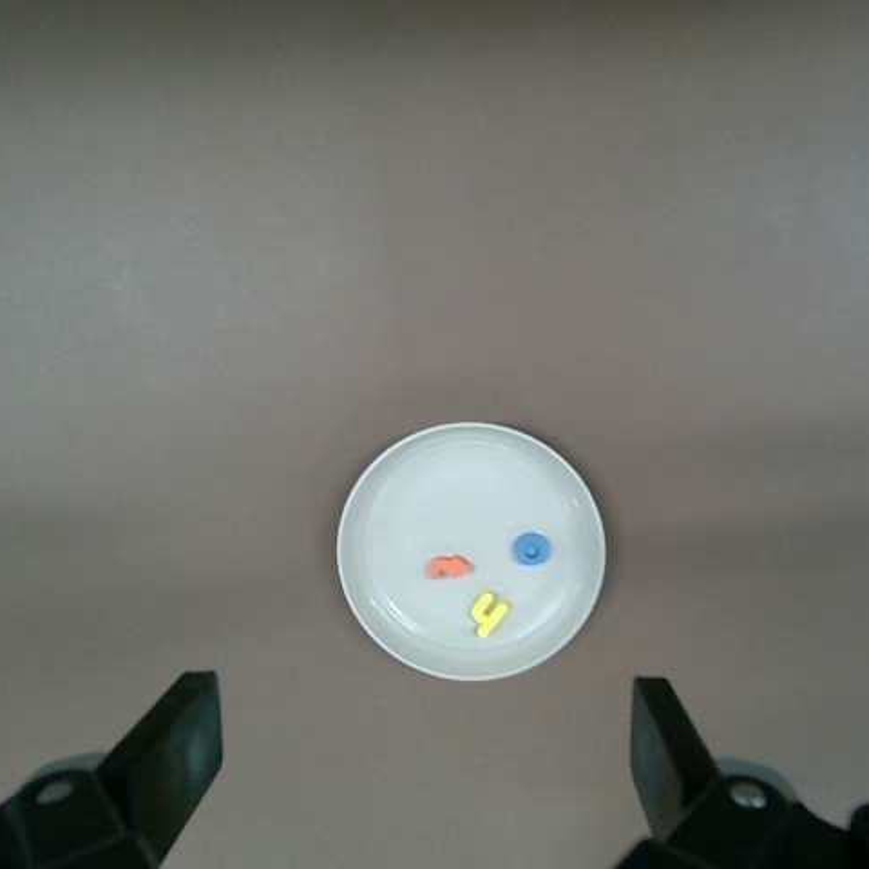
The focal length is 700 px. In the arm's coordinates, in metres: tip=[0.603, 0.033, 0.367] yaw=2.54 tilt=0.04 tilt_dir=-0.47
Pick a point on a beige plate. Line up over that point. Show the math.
Beige plate: pixel (379, 598)
Where the gripper would land: (481, 457)
Offset right in the image: about -0.079 m
Offset up in the image: about -0.109 m
Image right, in the arm's axes = (cos(yaw), sin(yaw)) = (cos(2.54), sin(2.54)) = (-0.824, 0.566)
Image up, in the arm's axes = (-sin(yaw), cos(yaw)) = (-0.566, -0.824)
Move = offset right * image right + offset up * image up = -0.079 * (-0.824, 0.566) + (-0.109) * (-0.566, -0.824) = (0.127, 0.045) m
Target = tip + move = (0.603, 0.033) + (0.127, 0.045) = (0.730, 0.078) m
Distance to move = sqrt(0.127^2 + 0.045^2) = 0.135 m
Already lined up (within 0.02 m)? 0.135 >= 0.02, so no
